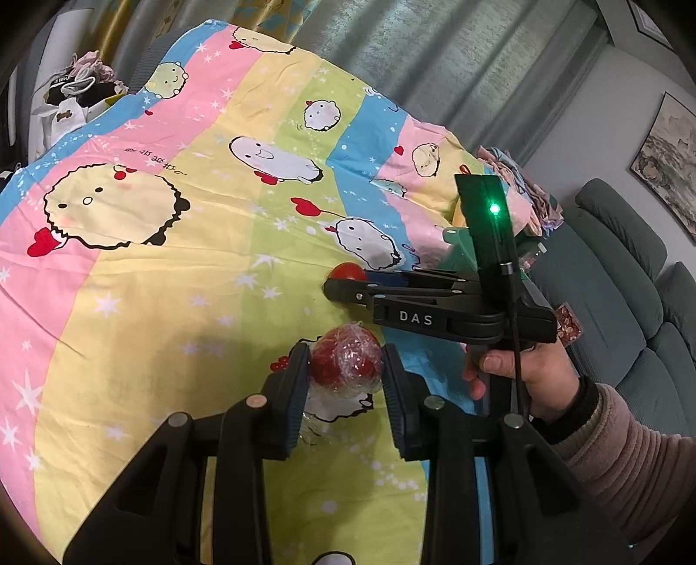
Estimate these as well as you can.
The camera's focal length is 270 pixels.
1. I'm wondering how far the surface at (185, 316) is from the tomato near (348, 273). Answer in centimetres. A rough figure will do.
14
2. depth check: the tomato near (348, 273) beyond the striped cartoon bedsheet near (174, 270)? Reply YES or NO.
YES
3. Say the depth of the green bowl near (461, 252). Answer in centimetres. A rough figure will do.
30
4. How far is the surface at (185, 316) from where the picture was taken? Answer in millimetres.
148
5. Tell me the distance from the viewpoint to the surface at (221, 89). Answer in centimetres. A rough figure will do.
36
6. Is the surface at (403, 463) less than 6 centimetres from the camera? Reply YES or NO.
NO
